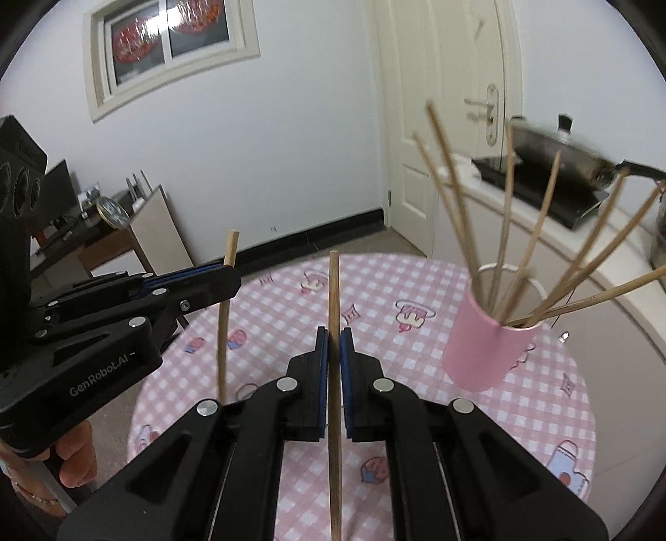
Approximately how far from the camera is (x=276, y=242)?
66.27 inches

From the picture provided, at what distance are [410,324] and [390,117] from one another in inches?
56.76

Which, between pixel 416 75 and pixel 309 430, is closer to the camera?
pixel 309 430

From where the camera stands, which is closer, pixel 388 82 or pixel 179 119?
pixel 179 119

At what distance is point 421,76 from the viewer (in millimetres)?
932

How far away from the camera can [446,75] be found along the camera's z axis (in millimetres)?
796

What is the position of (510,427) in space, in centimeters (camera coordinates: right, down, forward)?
(17.8, 15.5, 17.4)

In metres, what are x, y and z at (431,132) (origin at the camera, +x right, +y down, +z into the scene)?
(0.494, -0.685, 1.074)

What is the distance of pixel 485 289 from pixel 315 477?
232 millimetres

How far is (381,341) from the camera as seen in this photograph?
288 millimetres

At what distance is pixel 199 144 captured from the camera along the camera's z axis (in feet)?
3.812

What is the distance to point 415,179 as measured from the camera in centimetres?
136.3

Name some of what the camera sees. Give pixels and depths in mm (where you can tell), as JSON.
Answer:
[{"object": "pink cup", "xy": [485, 350], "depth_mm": 178}, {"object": "low cabinet", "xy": [454, 232]}, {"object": "table", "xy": [423, 364], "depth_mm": 255}]

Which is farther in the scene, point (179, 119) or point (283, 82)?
point (283, 82)

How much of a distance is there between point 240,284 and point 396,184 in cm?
160.2

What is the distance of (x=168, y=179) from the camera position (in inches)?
47.04

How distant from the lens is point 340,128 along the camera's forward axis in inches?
55.00

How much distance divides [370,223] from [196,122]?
135.6cm
